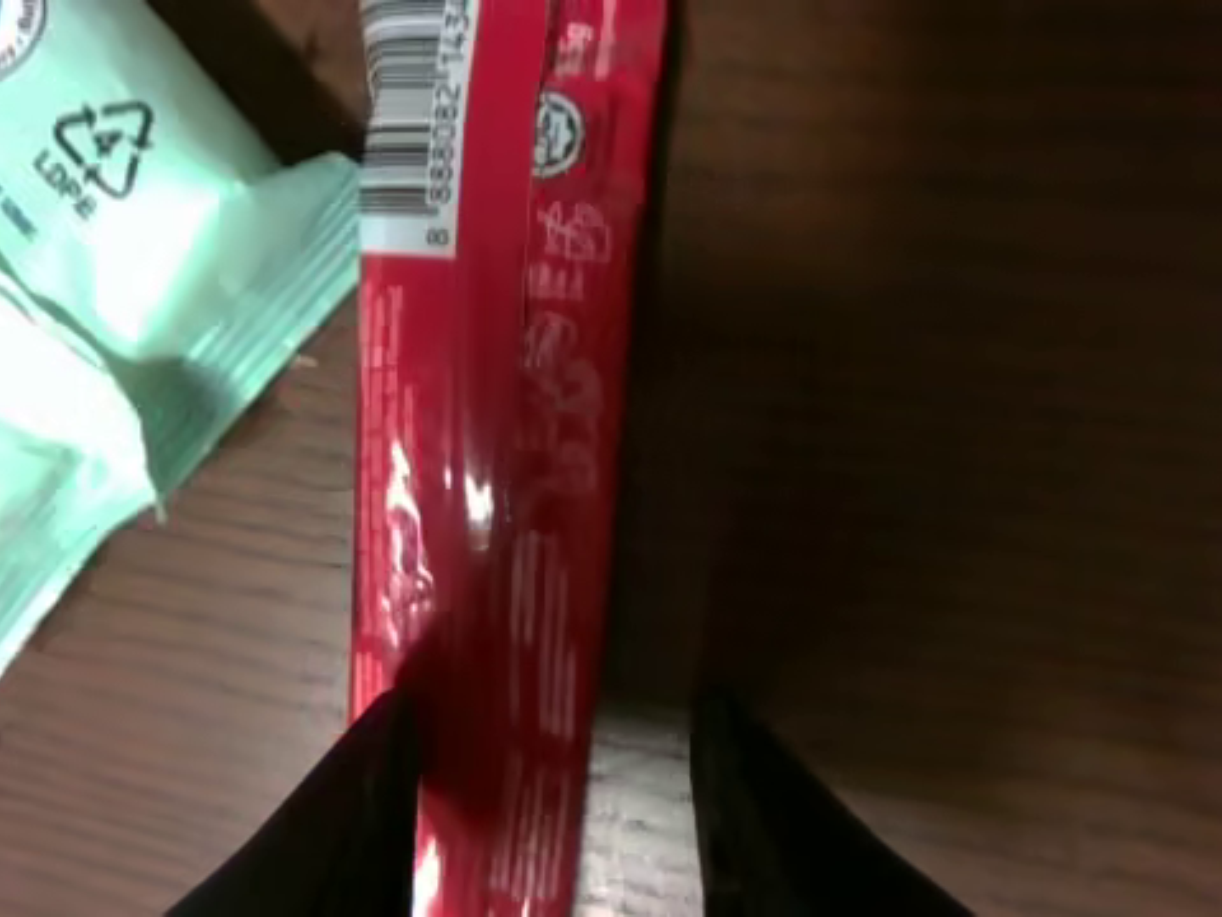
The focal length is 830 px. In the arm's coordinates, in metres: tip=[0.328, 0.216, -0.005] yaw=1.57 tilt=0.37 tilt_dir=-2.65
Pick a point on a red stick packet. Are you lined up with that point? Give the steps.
Red stick packet: pixel (512, 85)
Where the gripper would land: (535, 757)
Gap right in the picture ≈ -0.001 m
Gap up in the picture ≈ 0.072 m
Picture right, in the arm's axes = (cos(yaw), sin(yaw)) = (cos(1.57), sin(1.57)) = (0.001, 1.000)
Picture up, in the arm's axes = (-sin(yaw), cos(yaw)) = (-1.000, 0.001)
Move = gap right · picture right + gap up · picture up = -0.001 · (0.001, 1.000) + 0.072 · (-1.000, 0.001) = (-0.072, -0.001) m
Target = tip + move = (0.328, 0.216) + (-0.072, -0.001) = (0.256, 0.215) m
Distance to move = √((-0.072)² + (-0.001)²) = 0.072 m
Lined up (within 0.02 m)? 0.072 ≥ 0.02, so no
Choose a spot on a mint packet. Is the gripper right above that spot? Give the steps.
Mint packet: pixel (39, 276)
Where the gripper would land: (535, 757)
Gap right in the picture ≈ -0.047 m
Gap up in the picture ≈ 0.053 m
Picture right, in the arm's axes = (cos(yaw), sin(yaw)) = (cos(1.57), sin(1.57)) = (0.001, 1.000)
Picture up, in the arm's axes = (-sin(yaw), cos(yaw)) = (-1.000, 0.001)
Move = gap right · picture right + gap up · picture up = -0.047 · (0.001, 1.000) + 0.053 · (-1.000, 0.001) = (-0.053, -0.047) m
Target = tip + move = (0.328, 0.216) + (-0.053, -0.047) = (0.275, 0.169) m
Distance to move = √((-0.053)² + (-0.047)²) = 0.071 m
Lined up (within 0.02 m)? 0.071 ≥ 0.02, so no
